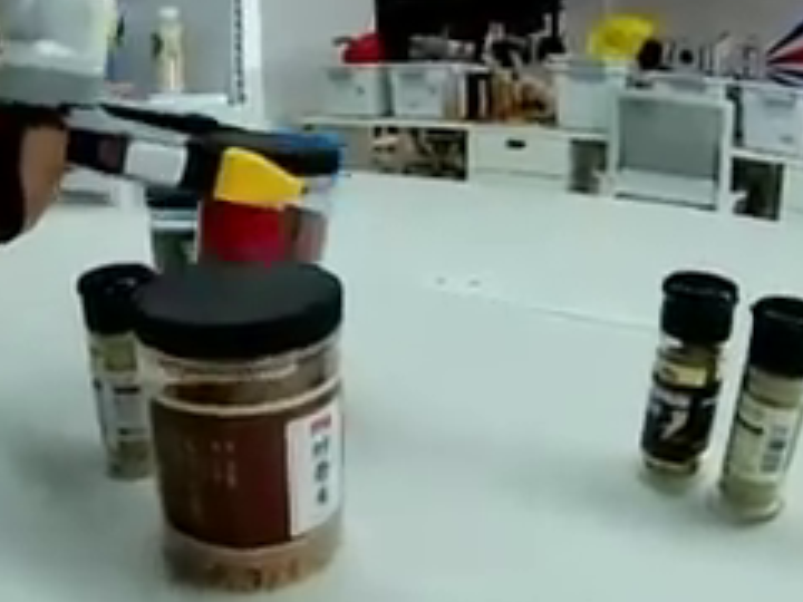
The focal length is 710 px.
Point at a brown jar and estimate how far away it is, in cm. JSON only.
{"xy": [239, 339], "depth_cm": 24.3}
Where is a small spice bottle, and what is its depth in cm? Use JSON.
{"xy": [787, 339], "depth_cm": 26.1}
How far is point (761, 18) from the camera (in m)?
5.300
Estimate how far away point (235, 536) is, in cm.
27.1
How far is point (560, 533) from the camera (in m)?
0.306
